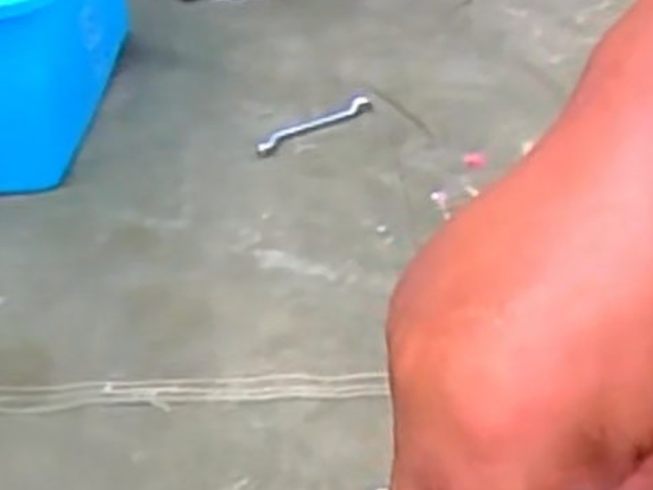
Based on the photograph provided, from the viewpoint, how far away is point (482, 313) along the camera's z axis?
23.9 centimetres

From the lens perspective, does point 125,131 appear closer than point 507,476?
No

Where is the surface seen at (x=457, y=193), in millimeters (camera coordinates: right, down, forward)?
(122, -48, 1024)

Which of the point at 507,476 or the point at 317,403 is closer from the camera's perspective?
the point at 507,476

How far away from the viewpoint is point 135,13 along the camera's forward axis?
1291 millimetres

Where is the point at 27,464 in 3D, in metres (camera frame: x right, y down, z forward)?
(-0.203, 0.149, 0.792)

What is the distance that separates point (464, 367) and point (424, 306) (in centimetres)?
2.4

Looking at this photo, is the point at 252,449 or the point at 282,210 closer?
the point at 252,449

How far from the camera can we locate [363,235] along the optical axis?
970 mm

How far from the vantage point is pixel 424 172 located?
1.055m

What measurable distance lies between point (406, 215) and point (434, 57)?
278mm

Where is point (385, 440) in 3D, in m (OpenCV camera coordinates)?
(0.043, 0.138, 0.796)

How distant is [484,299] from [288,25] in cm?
108.0

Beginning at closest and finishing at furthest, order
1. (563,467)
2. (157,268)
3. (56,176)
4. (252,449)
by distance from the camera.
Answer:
(563,467)
(252,449)
(157,268)
(56,176)

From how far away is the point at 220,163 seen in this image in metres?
1.067

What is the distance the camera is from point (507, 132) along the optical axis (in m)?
1.095

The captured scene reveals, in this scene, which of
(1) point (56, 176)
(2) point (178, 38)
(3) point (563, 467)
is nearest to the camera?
(3) point (563, 467)

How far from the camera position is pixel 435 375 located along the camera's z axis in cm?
23.9

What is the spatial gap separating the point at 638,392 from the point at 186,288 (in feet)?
2.374

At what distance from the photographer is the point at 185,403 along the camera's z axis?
83.1 cm

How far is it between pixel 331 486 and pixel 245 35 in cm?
66.7

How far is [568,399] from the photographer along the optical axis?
22.5 centimetres

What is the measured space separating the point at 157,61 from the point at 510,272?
103.2 cm
